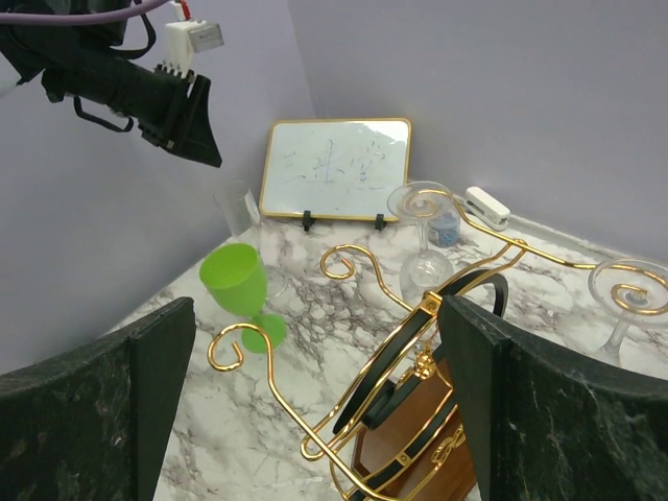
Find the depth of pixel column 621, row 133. It's about 57.0 cm away.
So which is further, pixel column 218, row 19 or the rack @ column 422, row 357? It's pixel column 218, row 19.
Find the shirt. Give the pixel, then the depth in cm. I'd need a view that shows the shirt, and this one doesn't.
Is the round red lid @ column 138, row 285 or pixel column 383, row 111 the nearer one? No round red lid in view, so I can't say.
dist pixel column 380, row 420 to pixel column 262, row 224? My estimate is 60.7 cm.
